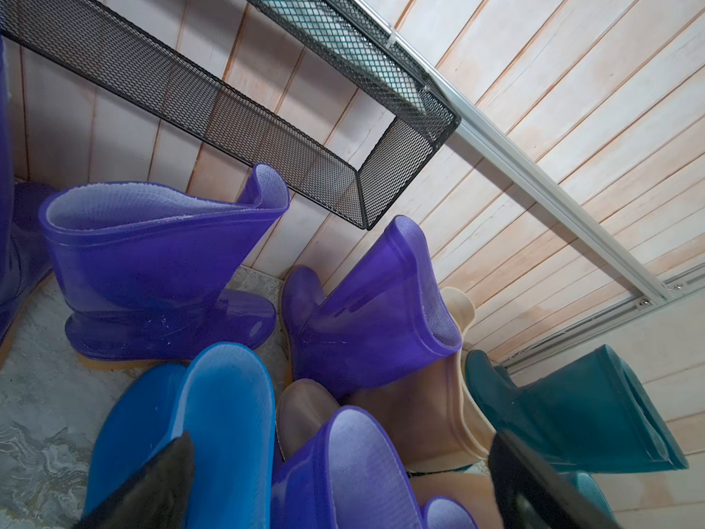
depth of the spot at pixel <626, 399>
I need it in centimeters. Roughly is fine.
47 centimeters

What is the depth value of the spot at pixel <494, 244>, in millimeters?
575 millimeters

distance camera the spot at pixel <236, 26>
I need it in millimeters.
325 millimeters

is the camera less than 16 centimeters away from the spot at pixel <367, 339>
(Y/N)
N

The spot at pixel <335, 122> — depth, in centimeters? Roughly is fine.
40 centimeters

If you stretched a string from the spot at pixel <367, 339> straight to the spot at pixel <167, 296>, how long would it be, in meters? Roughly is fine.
0.19 meters

